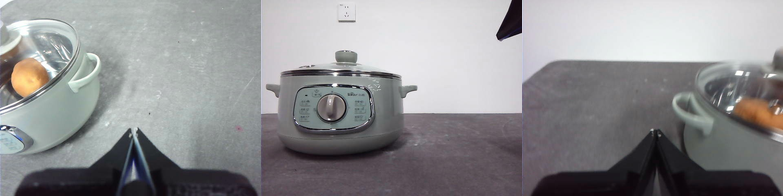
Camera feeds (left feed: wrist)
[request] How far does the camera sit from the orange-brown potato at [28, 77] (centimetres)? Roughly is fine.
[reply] About 33 cm from the camera.
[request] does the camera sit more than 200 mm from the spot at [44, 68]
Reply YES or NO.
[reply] YES
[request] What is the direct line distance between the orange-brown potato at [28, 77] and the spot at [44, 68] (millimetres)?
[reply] Around 41 mm.
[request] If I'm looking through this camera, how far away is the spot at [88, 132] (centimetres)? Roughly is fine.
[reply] It's 36 cm away.
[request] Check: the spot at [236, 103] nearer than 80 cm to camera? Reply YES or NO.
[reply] YES
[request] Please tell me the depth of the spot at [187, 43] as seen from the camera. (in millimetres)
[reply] Maybe 482 mm.
